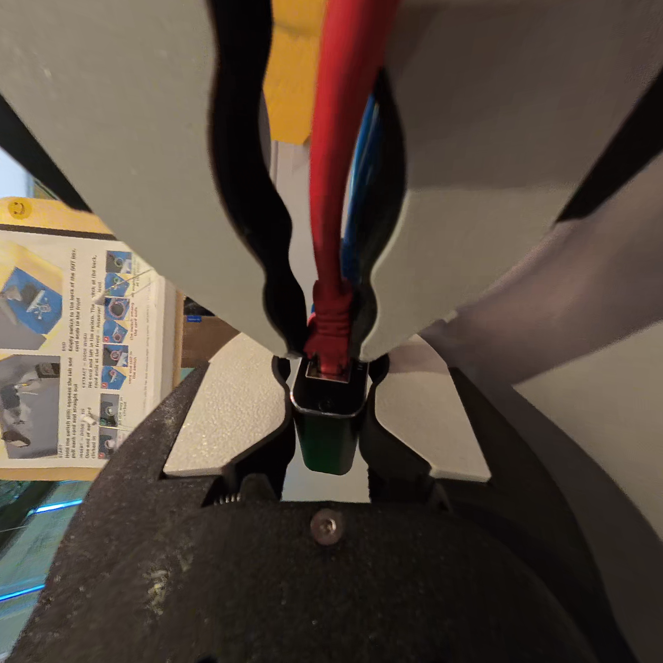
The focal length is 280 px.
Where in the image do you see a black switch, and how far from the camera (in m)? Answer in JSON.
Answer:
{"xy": [328, 405], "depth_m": 0.079}

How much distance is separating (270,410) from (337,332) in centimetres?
2.9

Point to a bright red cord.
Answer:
[333,179]

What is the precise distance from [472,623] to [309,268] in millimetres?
277

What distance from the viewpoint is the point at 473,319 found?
12.1 centimetres

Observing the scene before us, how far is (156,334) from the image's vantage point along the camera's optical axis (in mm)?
333

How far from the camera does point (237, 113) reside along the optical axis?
35mm

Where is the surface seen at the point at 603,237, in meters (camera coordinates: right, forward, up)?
(0.082, 0.084, 0.029)

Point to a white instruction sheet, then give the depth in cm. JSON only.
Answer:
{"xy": [79, 344], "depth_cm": 33.9}

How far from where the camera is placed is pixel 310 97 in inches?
9.46

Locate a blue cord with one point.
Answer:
(362, 186)

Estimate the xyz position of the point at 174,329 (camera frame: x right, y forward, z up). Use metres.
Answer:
(-0.196, 0.346, 0.003)

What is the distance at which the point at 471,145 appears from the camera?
0.105ft

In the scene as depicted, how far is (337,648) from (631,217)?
12.0 cm

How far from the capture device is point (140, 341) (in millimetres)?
342

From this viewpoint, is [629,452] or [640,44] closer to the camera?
[640,44]

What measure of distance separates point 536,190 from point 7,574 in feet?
17.61

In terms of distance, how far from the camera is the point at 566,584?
4.6cm

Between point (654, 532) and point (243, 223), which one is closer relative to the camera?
point (243, 223)

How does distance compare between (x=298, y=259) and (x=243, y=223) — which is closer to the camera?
(x=243, y=223)

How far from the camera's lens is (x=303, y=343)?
75mm
